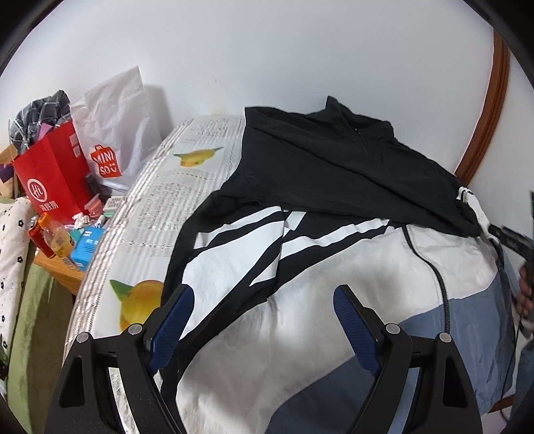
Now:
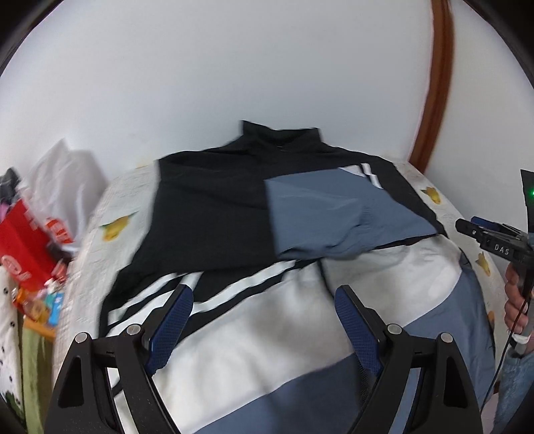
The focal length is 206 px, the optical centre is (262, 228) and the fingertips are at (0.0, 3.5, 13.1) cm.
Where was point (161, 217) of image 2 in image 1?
[257, 156]
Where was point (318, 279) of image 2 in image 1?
[406, 242]
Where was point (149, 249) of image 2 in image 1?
[248, 179]
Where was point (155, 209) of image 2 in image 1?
[248, 148]
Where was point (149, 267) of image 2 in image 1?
[255, 194]
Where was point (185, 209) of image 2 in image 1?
[282, 155]
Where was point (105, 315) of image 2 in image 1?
[188, 238]
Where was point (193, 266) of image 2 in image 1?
[300, 204]
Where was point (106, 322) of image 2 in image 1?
[190, 245]
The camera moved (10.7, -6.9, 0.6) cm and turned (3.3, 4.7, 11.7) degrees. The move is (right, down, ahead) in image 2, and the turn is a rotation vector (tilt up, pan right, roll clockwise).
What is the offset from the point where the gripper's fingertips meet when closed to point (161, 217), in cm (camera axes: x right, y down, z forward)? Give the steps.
Match in image 1: (257, 156)
Lens distortion: too large to triangulate
Estimated depth ≈ 30.0 cm
Right of the camera ≈ -16.2 cm
Down from the camera ≈ -1.7 cm
From the fingertips = (right, down, depth) − fingertips = (-16.2, -1.7, 30.0) − (0.0, 3.5, 13.1) = (-16.2, -5.2, 16.9) cm
Between the fingers? no
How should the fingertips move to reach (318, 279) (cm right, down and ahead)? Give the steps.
Match in image 1: (406, 242)
Lens distortion: too large to triangulate
Estimated depth ≈ 23.2 cm
Right of the camera ≈ 6.5 cm
Down from the camera ≈ 6.0 cm
From the fingertips = (right, down, depth) − fingertips = (6.5, 6.0, 23.2) − (0.0, 3.5, 13.1) = (6.5, 2.5, 10.1) cm
Between the fingers? no
